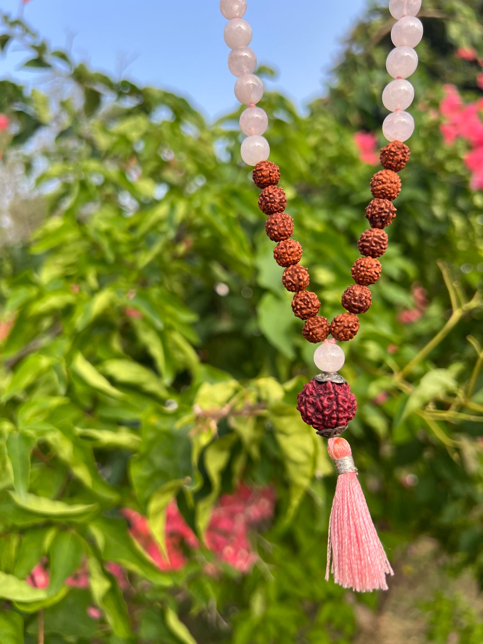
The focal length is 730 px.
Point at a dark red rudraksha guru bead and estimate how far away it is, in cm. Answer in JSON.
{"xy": [327, 406], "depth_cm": 20.0}
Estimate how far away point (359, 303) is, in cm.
20.1
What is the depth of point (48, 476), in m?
0.286
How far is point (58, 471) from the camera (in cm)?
28.8
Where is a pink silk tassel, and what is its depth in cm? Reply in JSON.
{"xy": [353, 530], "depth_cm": 20.5}
